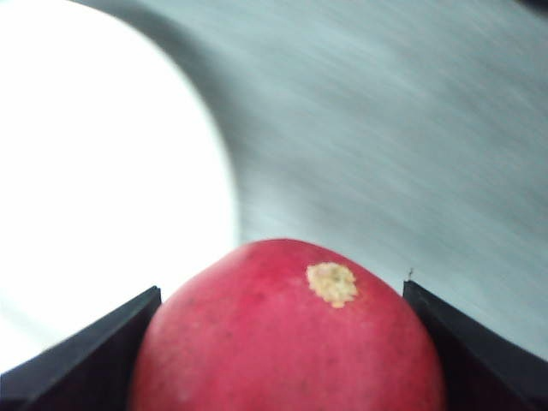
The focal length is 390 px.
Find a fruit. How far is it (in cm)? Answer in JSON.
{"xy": [284, 325], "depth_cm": 7.4}
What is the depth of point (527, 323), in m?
0.182
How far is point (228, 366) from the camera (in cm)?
7.0
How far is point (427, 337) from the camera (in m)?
0.088
